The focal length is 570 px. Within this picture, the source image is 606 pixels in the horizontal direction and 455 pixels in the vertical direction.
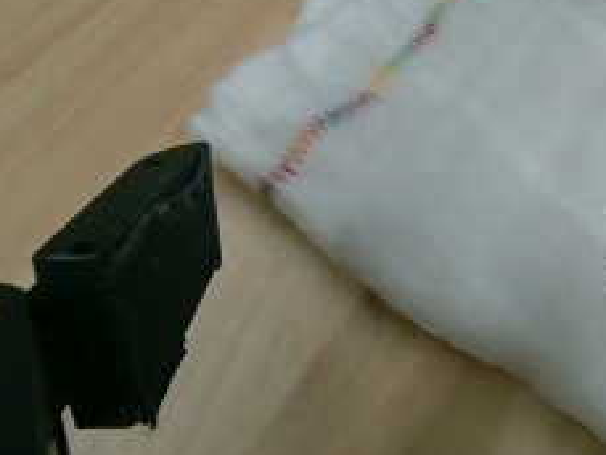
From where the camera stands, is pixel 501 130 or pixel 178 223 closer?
pixel 178 223

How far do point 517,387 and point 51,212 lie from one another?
12.5 cm

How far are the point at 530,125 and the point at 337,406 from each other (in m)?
0.087

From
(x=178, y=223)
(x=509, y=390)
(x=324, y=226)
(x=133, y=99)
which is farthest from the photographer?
(x=133, y=99)

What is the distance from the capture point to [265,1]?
18.0cm

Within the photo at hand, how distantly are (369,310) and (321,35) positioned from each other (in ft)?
0.281

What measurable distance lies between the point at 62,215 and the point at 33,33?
0.225ft

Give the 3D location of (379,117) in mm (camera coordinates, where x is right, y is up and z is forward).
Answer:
(22, 31, 157)

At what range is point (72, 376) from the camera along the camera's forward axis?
76 mm

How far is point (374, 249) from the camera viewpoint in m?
0.140

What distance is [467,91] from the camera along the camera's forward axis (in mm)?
155

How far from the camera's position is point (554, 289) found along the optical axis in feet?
0.421

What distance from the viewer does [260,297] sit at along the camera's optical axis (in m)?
0.141

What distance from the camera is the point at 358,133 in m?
0.155

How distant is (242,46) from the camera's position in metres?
0.174

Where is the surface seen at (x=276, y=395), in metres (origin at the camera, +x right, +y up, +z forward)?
(-0.005, -0.037, 0.132)

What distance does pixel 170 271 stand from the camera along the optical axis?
85 mm

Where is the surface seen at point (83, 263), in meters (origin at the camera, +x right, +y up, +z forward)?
(-0.025, -0.004, 0.070)

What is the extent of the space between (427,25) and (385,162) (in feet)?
0.164

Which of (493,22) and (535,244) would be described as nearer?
(535,244)

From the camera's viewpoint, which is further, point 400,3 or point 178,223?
point 400,3

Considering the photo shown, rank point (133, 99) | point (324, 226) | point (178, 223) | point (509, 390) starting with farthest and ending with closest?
point (133, 99)
point (324, 226)
point (509, 390)
point (178, 223)

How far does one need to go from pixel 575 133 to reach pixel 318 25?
82 mm
